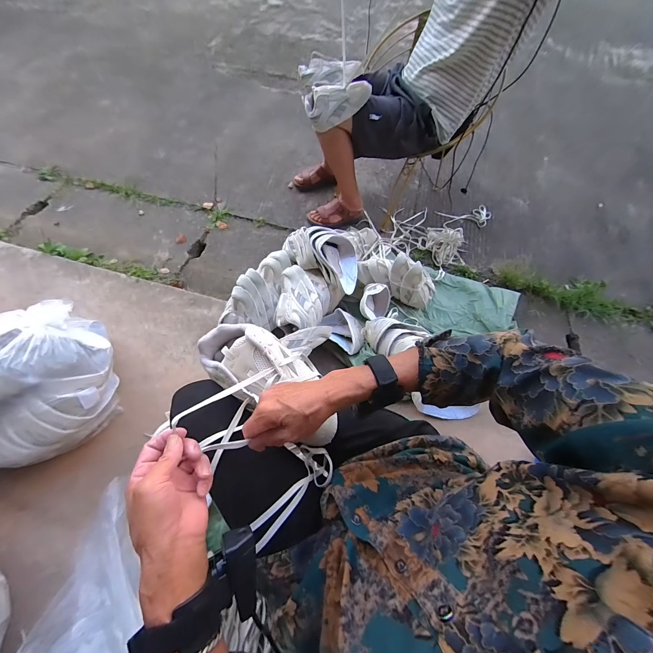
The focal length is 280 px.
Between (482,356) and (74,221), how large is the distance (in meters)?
1.505

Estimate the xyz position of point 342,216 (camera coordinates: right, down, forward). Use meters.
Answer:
(0.063, -0.427, 1.074)

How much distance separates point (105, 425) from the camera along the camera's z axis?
742 mm

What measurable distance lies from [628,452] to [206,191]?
1409 millimetres

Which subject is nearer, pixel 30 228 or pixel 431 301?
pixel 431 301

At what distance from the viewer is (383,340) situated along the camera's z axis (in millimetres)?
777

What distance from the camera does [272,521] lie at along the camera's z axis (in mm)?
355

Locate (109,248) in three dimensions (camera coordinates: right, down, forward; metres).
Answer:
(-0.826, -0.298, 1.046)

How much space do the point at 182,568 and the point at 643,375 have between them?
102.2 centimetres

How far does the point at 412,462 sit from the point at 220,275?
2.964ft

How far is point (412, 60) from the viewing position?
84.2cm

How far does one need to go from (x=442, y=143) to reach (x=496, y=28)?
0.247 metres

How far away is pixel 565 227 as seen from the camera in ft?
2.586

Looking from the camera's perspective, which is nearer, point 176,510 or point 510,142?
point 176,510

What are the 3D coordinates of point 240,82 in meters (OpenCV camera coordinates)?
(-0.474, -1.343, 1.519)

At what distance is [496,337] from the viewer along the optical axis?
0.289m

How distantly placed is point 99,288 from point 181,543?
1.009m

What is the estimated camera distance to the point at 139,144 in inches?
52.88

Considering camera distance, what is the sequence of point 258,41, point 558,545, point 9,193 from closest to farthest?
point 558,545 < point 9,193 < point 258,41

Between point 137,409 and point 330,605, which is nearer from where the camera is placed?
point 330,605

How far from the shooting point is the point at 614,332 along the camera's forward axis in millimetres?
660

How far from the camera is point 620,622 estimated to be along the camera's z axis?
13.2 cm

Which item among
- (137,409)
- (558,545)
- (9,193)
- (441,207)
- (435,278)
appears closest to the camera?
(558,545)
